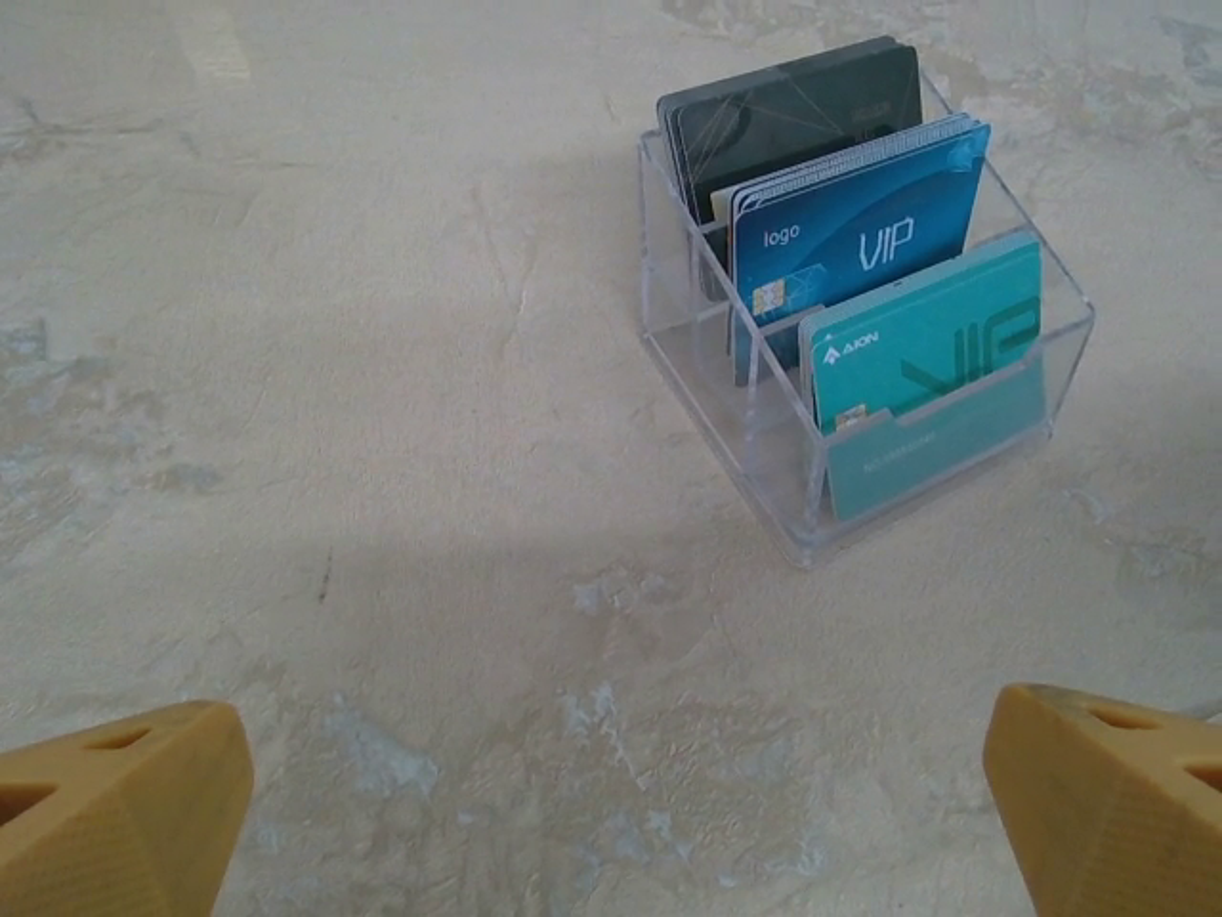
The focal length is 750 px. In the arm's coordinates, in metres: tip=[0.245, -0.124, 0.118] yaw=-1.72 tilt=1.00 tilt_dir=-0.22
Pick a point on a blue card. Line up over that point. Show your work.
Blue card: at (825, 230)
Where the gripper would land: (565, 809)
Error right in the picture ≈ 0.065 m
Error up in the picture ≈ 0.142 m
Picture right, in the arm's axes = (cos(yaw), sin(yaw)) = (cos(-1.72), sin(-1.72)) = (-0.149, -0.989)
Picture up, in the arm's axes = (-sin(yaw), cos(yaw)) = (0.989, -0.149)
Move = error right × picture right + error up × picture up = 0.065 × (-0.149, -0.989) + 0.142 × (0.989, -0.149) = (0.131, -0.085) m
Goal = tip + move = (0.245, -0.124) + (0.131, -0.085) = (0.376, -0.209) m
Length of the move = √(0.131² + (-0.085)²) = 0.156 m
Lined up before the move (within 0.02 m)? 0.156 ≥ 0.02, so no
